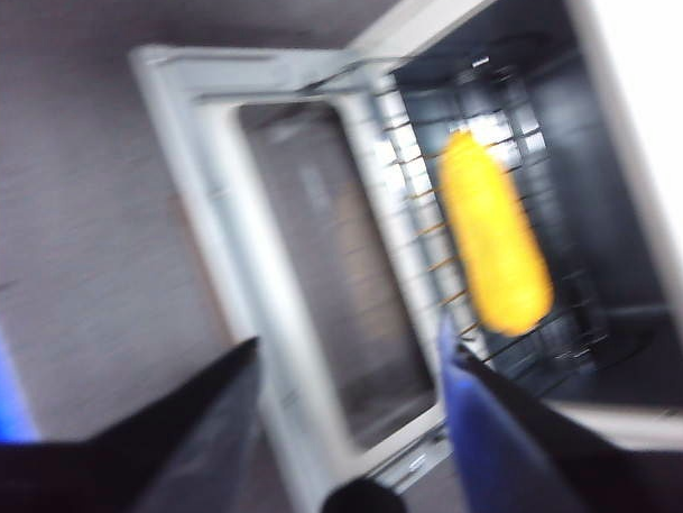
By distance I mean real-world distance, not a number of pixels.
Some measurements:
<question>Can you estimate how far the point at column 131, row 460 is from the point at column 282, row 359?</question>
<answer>~21.9 cm</answer>
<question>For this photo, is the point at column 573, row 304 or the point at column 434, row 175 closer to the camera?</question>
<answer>The point at column 434, row 175, I think.</answer>
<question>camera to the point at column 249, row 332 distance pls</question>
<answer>Looks like 27.3 cm.</answer>
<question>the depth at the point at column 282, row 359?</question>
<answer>Estimated at 28.5 cm.</answer>
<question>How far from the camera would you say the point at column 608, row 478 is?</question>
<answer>I'd estimate 6.4 cm.</answer>
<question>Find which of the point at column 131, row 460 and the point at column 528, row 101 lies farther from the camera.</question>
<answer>I'd go with the point at column 528, row 101.</answer>
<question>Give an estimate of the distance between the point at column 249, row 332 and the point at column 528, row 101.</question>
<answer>Around 33.8 cm.</answer>
